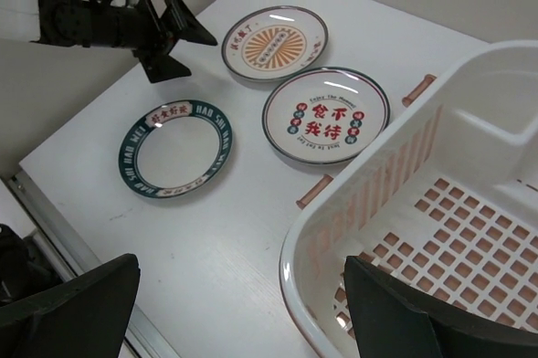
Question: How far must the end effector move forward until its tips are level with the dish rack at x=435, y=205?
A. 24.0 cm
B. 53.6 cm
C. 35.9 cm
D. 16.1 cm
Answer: A

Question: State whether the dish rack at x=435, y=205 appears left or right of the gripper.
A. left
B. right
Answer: B

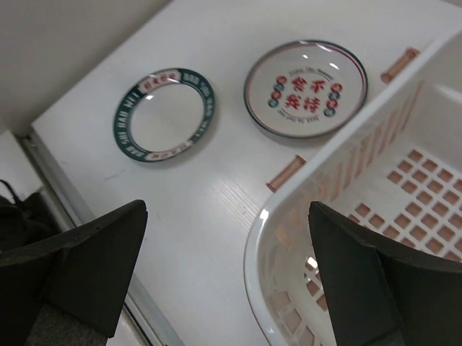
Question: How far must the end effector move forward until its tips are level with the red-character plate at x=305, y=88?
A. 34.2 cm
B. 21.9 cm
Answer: A

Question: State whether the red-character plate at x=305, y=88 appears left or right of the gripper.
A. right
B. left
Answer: A

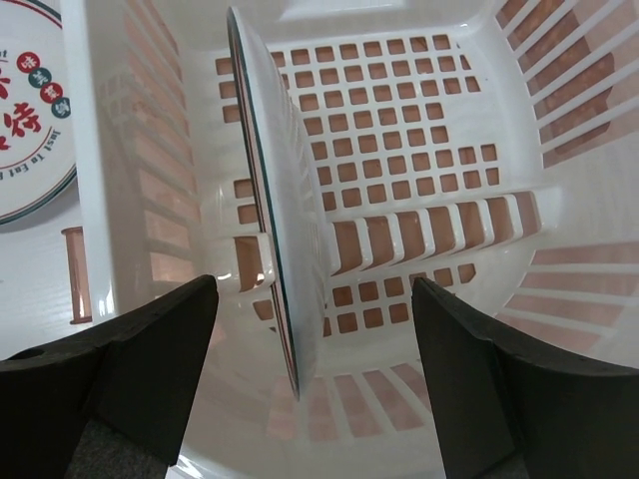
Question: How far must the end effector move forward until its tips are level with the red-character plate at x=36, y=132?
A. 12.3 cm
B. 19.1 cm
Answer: B

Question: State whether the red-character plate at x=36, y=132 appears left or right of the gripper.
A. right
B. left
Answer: B

